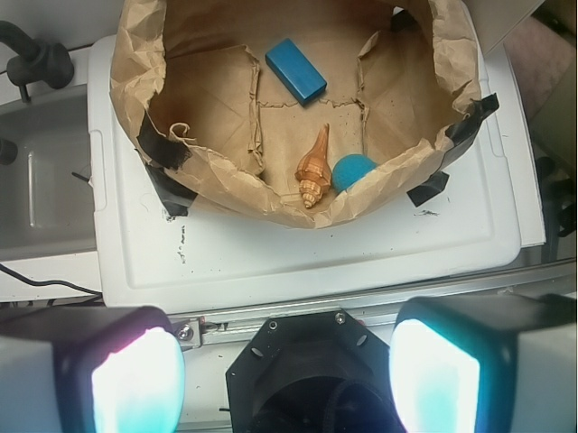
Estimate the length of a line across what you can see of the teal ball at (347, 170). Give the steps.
Physical size ≈ 3.6 cm
Edges: (332, 182), (366, 157)
Size in pixels = √((366 - 332)² + (182 - 157)²) = 42 px
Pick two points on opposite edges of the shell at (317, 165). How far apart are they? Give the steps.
Physical size ≈ 2.7 cm
Edges: (298, 167), (328, 165)
Size in pixels = √((328 - 298)² + (167 - 165)²) = 30 px
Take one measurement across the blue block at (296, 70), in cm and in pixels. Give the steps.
Physical size ≈ 3.1 cm
Edges: (283, 82), (308, 61)
Size in pixels = √((308 - 283)² + (82 - 61)²) = 33 px
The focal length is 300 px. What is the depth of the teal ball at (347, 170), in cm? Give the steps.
Depth = focal length × physical size / size in pixels = 300 × 3.6 / 42 = 25.7 cm
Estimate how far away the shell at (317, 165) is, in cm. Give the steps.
Depth = focal length × physical size / size in pixels = 300 × 2.7 / 30 = 27.0 cm
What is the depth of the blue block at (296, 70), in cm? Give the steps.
Depth = focal length × physical size / size in pixels = 300 × 3.1 / 33 = 28.2 cm
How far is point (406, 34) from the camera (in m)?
0.28
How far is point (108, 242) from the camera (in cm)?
29.1
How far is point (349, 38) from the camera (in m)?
0.29
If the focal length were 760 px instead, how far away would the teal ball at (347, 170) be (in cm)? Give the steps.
Depth = focal length × physical size / size in pixels = 760 × 3.6 / 42 = 65.1 cm
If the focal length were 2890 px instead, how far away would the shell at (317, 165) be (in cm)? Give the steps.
Depth = focal length × physical size / size in pixels = 2890 × 2.7 / 30 = 260.1 cm
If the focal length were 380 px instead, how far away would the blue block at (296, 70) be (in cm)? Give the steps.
Depth = focal length × physical size / size in pixels = 380 × 3.1 / 33 = 35.7 cm
